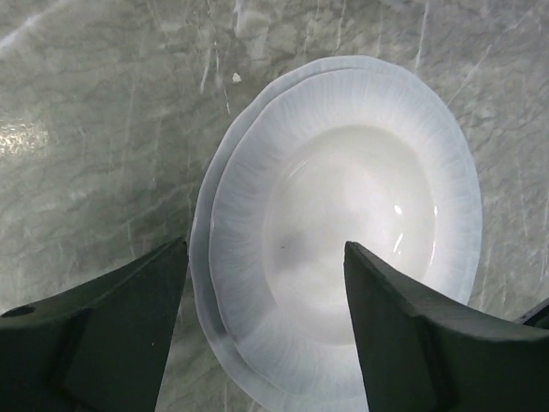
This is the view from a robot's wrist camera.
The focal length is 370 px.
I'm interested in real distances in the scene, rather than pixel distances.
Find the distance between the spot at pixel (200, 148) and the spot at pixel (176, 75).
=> 4.0 cm
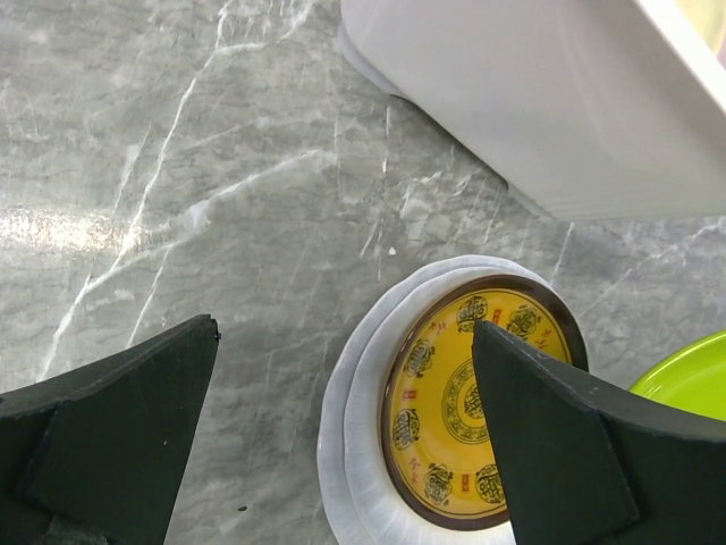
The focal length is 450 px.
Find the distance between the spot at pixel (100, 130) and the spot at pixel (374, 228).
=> 16.1 cm
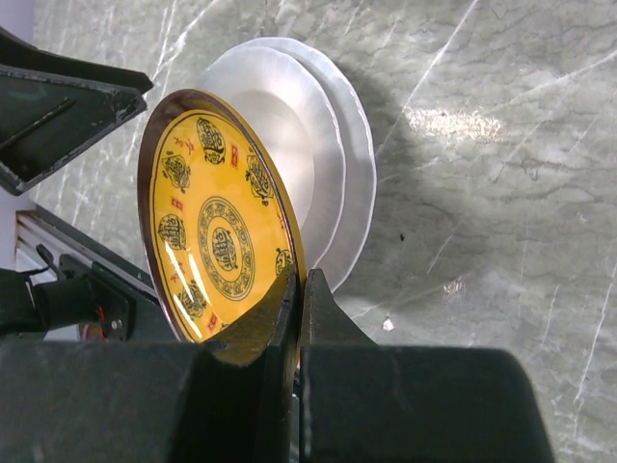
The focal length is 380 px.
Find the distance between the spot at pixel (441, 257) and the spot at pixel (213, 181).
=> 15.1 cm
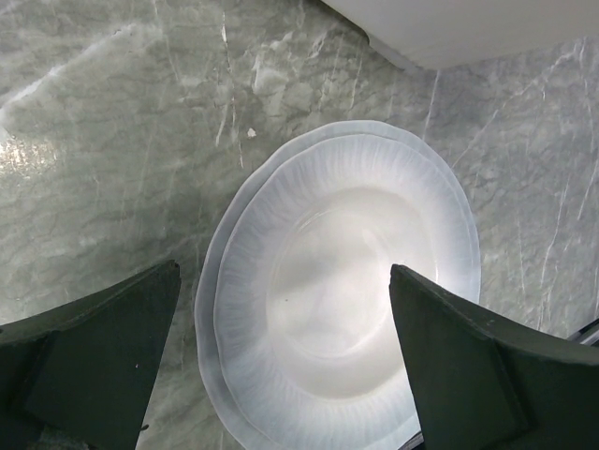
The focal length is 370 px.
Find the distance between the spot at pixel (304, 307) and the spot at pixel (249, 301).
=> 5.8 cm
